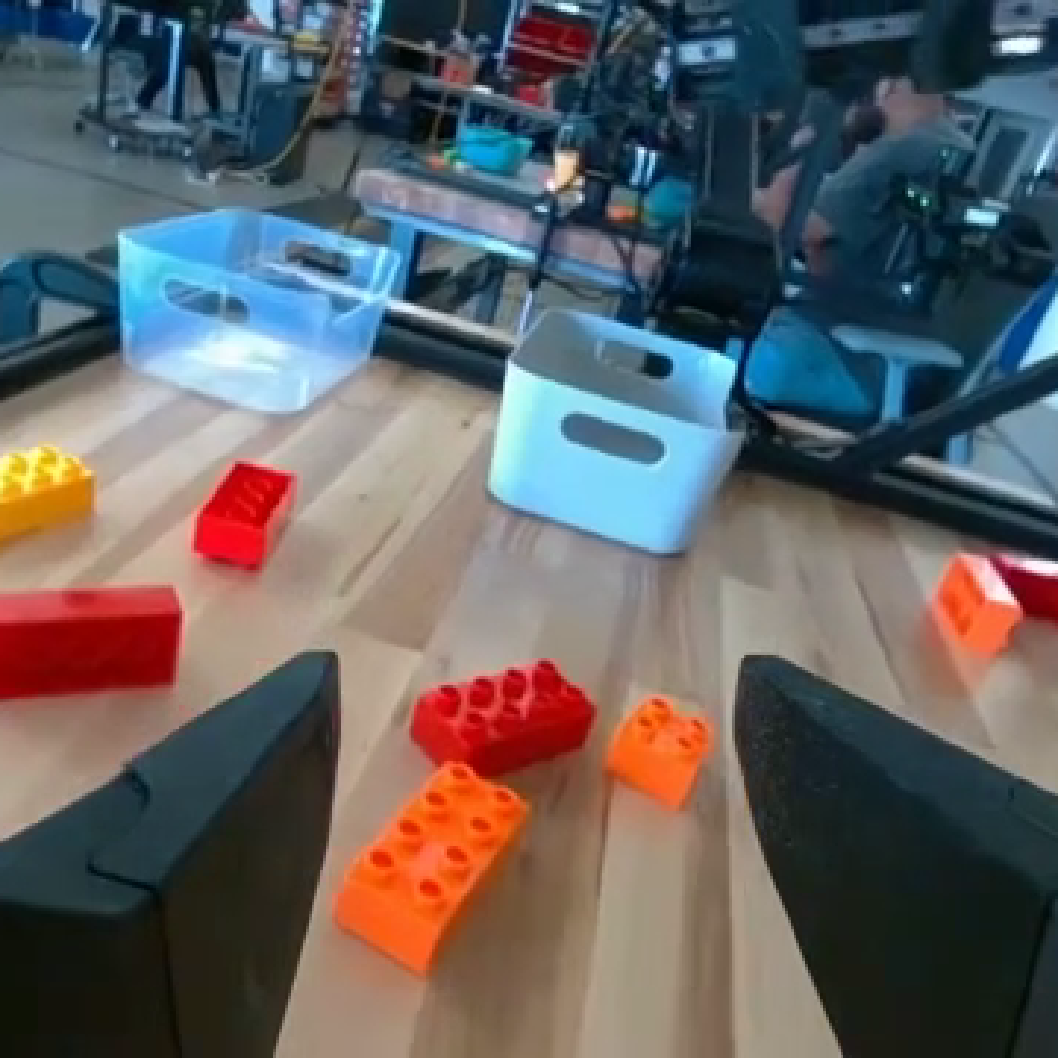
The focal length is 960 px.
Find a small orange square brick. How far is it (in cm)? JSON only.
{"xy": [656, 747], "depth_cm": 35.1}
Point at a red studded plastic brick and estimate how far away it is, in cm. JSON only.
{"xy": [506, 715], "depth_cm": 34.6}
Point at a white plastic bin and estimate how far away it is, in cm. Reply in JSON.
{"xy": [615, 433], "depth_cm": 53.3}
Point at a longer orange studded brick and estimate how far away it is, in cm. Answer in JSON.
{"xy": [436, 862], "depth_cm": 27.5}
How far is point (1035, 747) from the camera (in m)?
0.46
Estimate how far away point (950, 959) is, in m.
0.07
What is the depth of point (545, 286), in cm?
175.4
